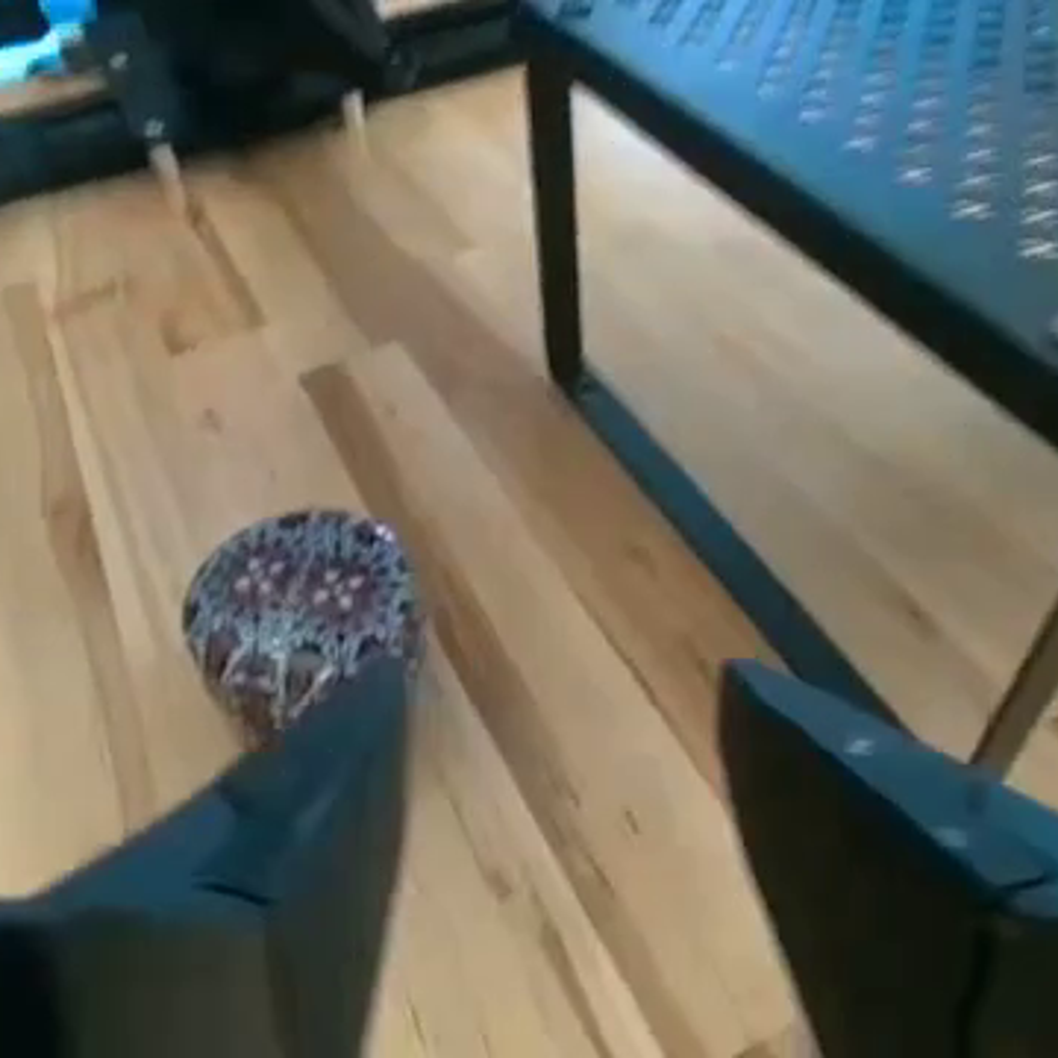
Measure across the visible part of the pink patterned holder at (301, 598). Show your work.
Real span ≈ 5.9 cm
Edge pixels: (198, 661), (410, 566)
Apparent span = √((410 − 198)² + (661 − 566)²) = 232 px
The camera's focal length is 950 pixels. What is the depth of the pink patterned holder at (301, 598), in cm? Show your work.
Distance = focal length × real span ÷ apparent span = 950 × 5.9 ÷ 232 = 24.2 cm
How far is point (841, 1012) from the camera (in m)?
0.078
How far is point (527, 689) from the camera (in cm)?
27.0
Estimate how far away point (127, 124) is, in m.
0.506
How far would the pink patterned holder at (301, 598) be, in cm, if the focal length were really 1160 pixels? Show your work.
Distance = focal length × real span ÷ apparent span = 1160 × 5.9 ÷ 232 = 29.5 cm
